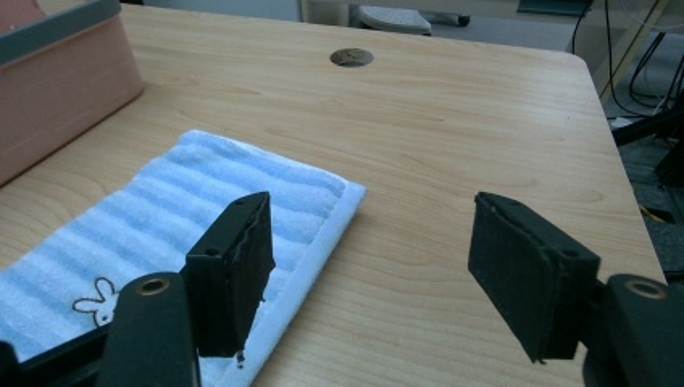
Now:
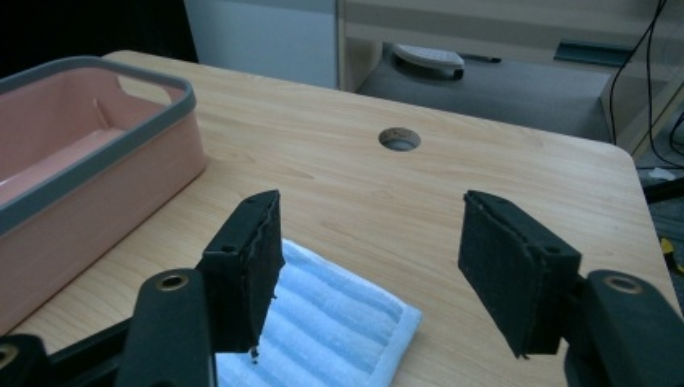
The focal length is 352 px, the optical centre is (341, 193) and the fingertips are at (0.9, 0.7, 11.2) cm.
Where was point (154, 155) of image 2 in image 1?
[73, 60]
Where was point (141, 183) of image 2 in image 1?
[61, 91]
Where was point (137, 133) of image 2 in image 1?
[46, 26]
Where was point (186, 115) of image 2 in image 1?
[109, 18]
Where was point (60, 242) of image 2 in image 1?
out of view
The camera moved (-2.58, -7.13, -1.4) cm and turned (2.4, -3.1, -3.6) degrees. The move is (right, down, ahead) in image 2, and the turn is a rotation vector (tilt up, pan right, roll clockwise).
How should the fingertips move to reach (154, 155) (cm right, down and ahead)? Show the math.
Same point in image 1: (73, 60)
Lens distortion: small
Without the rotation = (73, 60) rotated by (-2.4, 3.1, 3.6) degrees = (113, 66)
Shift in y = 66 − 155 = -89 px
Pixels from centre = 66 − 193 = -127 px
Depth = (focal length × move down − pixels from centre × move ahead) / shift = (352 × (-7.13) − (-127) × (-1.4)) / (-89) = (-2509.76 − 177.8) / (-89) = -2687.56 / (-89) = 30.2 cm
Right of the camera ≈ -16.2 cm
Down from the camera ≈ -3.2 cm
From the fingertips = (right, down, depth) − fingertips = (-16.2, -3.2, 30.2) − (0.9, 0.7, 11.2) = (-17.1, -3.9, 19.0) cm
Between the fingers? no
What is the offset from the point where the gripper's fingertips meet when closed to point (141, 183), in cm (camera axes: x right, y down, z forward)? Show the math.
Same point in image 1: (61, 91)
Lens distortion: small
Without the rotation = (61, 91) rotated by (-2.4, 3.1, 3.6) degrees = (100, 95)
Shift in y = 95 − 183 = -88 px
Pixels from centre = 95 − 193 = -98 px
Depth = (focal length × move down − pixels from centre × move ahead) / shift = (352 × (-7.13) − (-98) × (-1.4)) / (-88) = (-2509.76 − 137.2) / (-88) = -2646.96 / (-88) = 30.1 cm
Right of the camera ≈ -17.3 cm
Down from the camera ≈ -0.9 cm
From the fingertips = (right, down, depth) − fingertips = (-17.3, -0.9, 30.1) − (0.9, 0.7, 11.2) = (-18.2, -1.6, 18.9) cm
Between the fingers? no
